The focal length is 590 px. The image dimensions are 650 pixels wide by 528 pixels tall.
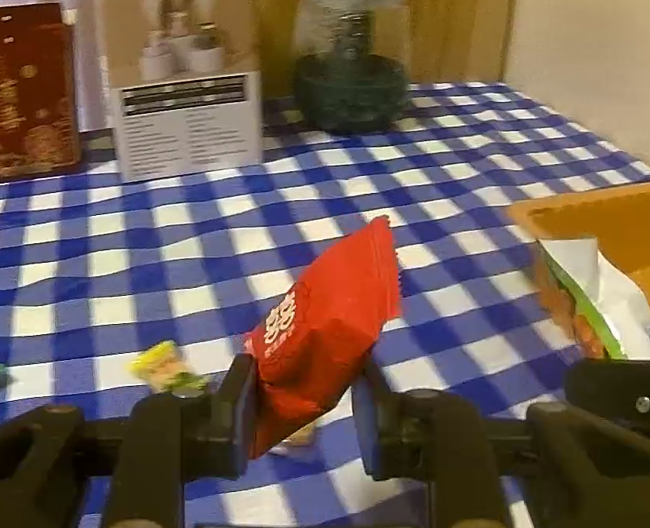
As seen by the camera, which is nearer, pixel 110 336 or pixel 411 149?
pixel 110 336

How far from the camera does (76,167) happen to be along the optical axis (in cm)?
51.5

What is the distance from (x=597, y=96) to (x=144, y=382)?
60.4cm

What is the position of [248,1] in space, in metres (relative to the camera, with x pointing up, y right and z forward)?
(0.218, -0.063, 0.450)

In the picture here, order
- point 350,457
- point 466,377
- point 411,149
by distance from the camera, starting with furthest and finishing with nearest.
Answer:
point 411,149
point 466,377
point 350,457

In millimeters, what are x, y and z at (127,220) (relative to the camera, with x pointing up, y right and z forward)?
(35, -161, 458)

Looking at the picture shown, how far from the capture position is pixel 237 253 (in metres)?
0.430

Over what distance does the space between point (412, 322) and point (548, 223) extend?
4.48 inches

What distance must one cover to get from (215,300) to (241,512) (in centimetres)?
16.2

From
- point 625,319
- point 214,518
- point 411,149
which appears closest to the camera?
point 625,319

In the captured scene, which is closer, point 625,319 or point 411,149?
point 625,319

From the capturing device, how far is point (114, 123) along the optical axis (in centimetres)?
47.8

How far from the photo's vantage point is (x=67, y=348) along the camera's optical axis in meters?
0.334

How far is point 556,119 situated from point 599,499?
2.285ft

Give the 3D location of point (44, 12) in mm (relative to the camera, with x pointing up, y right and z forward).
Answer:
(210, -238, 421)

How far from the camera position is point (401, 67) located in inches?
22.77

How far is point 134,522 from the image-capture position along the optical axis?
6.4 centimetres

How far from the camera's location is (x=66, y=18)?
1.437 ft

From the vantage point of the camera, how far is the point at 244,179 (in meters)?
0.520

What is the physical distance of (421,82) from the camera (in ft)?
2.437

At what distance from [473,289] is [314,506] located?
202mm

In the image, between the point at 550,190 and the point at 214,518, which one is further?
the point at 550,190

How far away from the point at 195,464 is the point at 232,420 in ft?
0.037
